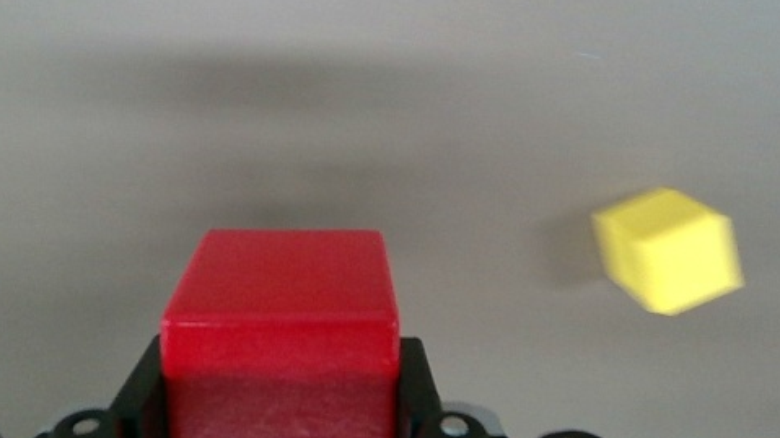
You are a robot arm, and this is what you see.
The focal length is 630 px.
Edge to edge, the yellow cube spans 7.8 centimeters.
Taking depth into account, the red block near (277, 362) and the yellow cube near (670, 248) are 29.9 centimeters apart.
